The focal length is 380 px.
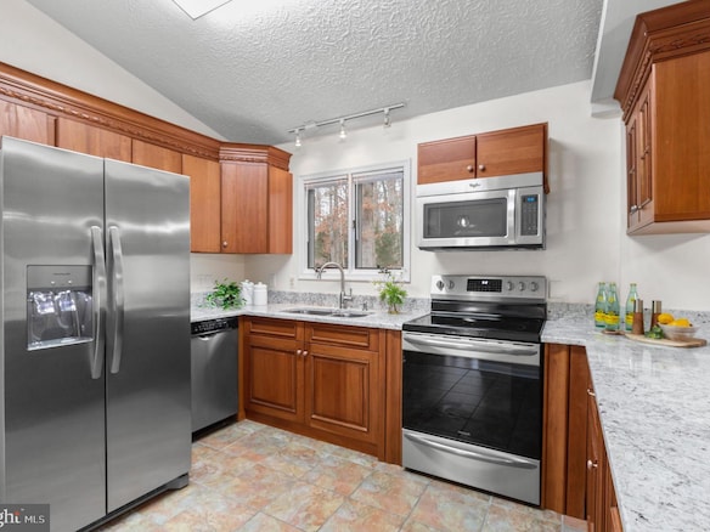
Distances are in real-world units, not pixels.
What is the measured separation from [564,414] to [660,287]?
3.22 ft

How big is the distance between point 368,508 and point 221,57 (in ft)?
9.88

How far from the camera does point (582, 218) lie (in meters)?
2.52

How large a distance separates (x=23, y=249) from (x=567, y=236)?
9.64 feet

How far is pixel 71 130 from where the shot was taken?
243 cm

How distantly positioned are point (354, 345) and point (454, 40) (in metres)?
1.99

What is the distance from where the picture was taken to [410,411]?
7.70ft

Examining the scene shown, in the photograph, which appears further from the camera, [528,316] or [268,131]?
[268,131]

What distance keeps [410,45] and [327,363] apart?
83.8 inches

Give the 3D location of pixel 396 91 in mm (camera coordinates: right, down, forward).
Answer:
(303, -1268, 2791)

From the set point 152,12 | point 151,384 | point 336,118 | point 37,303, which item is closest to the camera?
point 37,303

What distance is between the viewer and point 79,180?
1.72 m

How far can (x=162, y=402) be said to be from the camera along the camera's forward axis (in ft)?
6.78

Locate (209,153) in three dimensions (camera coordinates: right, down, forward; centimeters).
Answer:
(-124, -96, 327)

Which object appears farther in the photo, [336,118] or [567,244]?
[336,118]

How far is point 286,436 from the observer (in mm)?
2821

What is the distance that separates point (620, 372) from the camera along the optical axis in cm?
133

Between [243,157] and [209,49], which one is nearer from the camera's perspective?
[209,49]

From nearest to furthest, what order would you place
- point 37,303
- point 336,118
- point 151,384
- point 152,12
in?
point 37,303, point 151,384, point 152,12, point 336,118

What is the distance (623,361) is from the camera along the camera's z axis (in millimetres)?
1480

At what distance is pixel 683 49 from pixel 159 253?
2579 mm

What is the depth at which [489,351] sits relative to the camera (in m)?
2.07

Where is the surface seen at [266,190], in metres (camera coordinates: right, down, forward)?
(-0.79, -0.68, 3.42)
